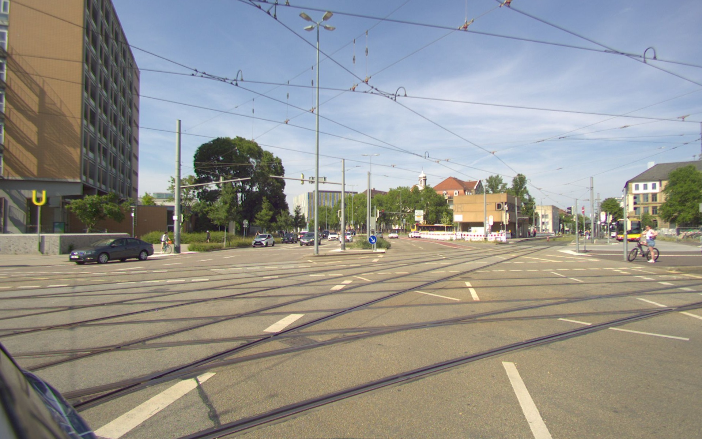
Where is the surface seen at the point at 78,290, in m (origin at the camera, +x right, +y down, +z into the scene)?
(-6.91, 1.81, 9.45)

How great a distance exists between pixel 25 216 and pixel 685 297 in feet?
189

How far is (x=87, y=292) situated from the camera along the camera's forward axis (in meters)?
9.00

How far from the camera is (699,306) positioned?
22.7ft

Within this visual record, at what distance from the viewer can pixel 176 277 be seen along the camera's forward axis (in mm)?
12148

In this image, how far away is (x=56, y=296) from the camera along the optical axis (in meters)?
8.36

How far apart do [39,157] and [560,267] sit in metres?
54.8

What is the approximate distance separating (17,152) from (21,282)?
44122 millimetres

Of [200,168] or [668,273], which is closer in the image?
[668,273]

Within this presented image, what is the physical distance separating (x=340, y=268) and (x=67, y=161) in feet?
152

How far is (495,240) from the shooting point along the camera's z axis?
144 feet

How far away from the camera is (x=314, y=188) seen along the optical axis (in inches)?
882

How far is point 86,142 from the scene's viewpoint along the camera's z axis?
1913 inches

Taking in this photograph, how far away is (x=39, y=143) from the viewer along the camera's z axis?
4387 centimetres

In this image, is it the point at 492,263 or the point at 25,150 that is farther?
the point at 25,150

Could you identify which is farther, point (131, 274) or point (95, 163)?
point (95, 163)

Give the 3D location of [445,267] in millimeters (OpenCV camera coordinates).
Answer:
(3956, 1904, 14385)

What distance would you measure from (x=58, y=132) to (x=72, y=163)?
3.89m

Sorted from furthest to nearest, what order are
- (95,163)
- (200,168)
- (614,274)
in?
(200,168), (95,163), (614,274)

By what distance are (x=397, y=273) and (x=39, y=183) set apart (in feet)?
164

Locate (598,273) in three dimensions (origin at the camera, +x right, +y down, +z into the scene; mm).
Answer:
(8726, 1847, 12589)

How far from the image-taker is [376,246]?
2882 centimetres

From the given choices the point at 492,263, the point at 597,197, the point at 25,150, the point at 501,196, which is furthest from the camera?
the point at 501,196
